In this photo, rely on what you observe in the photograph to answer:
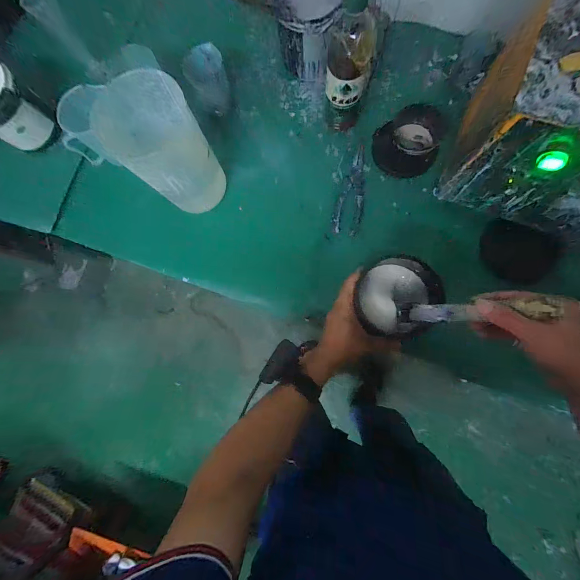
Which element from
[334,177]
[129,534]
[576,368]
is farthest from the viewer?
[334,177]

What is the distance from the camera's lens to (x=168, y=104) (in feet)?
1.345

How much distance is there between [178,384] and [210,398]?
5.9 centimetres

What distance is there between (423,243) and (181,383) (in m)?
0.495

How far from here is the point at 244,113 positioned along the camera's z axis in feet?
1.844

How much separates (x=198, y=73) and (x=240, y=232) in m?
0.296

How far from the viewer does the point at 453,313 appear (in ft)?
1.180

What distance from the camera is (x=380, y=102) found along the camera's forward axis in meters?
0.564

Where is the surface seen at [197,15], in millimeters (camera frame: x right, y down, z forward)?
(-200, -592, 598)

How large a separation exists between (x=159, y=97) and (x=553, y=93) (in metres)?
0.491

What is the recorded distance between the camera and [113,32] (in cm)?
58.1

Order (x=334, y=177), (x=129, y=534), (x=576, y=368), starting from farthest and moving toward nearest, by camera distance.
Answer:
(x=334, y=177) → (x=129, y=534) → (x=576, y=368)

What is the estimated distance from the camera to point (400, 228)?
0.523 m

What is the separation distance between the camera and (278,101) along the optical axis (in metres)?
0.565

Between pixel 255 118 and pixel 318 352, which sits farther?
pixel 255 118

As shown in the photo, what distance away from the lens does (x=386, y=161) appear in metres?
0.550

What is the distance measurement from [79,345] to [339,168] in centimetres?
51.1

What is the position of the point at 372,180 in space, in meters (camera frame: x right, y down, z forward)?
(0.162, -0.213, 0.541)

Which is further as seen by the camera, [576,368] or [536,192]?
[536,192]

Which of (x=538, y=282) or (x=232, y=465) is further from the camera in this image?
(x=538, y=282)

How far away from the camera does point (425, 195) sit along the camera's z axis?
534 mm

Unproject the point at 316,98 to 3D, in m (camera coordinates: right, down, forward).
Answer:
(0.052, -0.383, 0.554)

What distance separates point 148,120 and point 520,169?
0.551 m
